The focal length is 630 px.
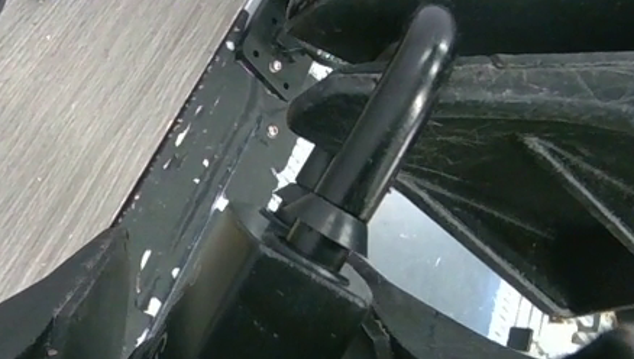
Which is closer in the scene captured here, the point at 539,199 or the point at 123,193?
the point at 539,199

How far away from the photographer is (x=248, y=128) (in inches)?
19.87

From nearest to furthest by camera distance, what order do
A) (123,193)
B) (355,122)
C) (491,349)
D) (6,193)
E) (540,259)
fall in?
(491,349) < (355,122) < (540,259) < (6,193) < (123,193)

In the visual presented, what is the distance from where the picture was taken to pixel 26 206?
36.4 centimetres

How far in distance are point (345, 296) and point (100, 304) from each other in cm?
4.5

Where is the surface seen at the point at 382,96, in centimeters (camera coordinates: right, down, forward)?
(1.0, -1.3, 9.9)

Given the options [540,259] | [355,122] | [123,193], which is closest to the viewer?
[355,122]

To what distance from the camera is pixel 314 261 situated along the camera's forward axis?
93 mm

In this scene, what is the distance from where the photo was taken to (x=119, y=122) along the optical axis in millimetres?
418

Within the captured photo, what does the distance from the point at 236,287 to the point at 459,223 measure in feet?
0.171

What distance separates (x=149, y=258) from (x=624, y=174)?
361 mm

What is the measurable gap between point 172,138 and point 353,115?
360 mm

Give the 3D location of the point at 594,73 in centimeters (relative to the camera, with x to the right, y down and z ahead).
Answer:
(4.1, -1.6, 10.1)

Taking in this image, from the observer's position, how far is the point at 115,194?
16.18 inches

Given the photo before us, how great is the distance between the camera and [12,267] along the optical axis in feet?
1.164

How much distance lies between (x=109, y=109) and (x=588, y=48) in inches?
13.93

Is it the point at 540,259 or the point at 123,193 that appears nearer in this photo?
the point at 540,259

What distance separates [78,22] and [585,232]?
0.364 meters

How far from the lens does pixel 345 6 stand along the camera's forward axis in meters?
0.108

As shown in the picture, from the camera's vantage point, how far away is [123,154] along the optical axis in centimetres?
41.9

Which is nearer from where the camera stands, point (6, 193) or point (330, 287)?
point (330, 287)

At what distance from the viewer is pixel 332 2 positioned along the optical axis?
0.107 meters

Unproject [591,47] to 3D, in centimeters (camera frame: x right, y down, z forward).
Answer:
(4.7, -2.3, 11.6)
